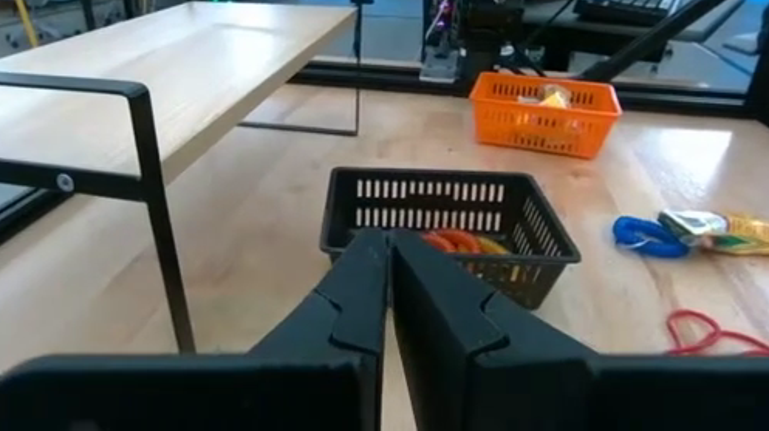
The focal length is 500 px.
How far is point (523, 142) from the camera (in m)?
0.562
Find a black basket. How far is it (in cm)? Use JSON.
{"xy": [489, 204], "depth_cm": 39.9}
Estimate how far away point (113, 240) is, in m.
0.412
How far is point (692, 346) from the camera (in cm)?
30.4
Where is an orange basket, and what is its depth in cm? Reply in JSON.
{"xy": [516, 124], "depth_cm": 55.6}
